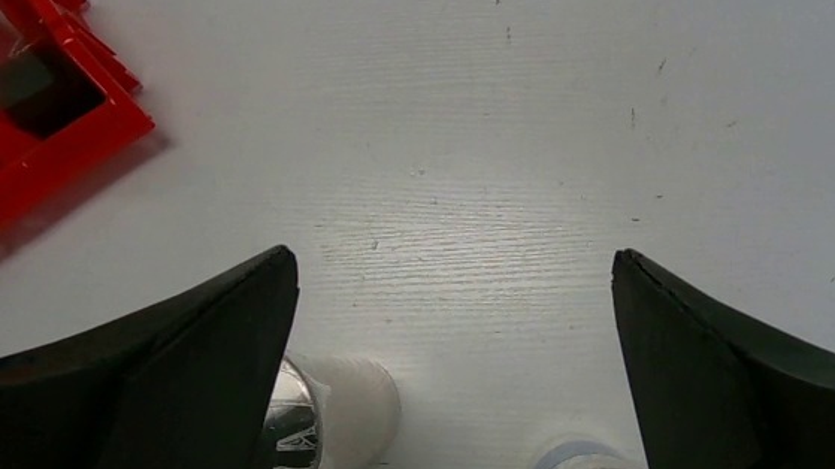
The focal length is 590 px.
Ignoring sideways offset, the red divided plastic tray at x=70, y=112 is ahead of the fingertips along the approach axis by 20.1 centimetres.
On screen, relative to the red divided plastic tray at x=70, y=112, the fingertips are lower.
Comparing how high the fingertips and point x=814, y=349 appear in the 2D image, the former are higher.
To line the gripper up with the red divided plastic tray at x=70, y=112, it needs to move 26.5 centimetres left.
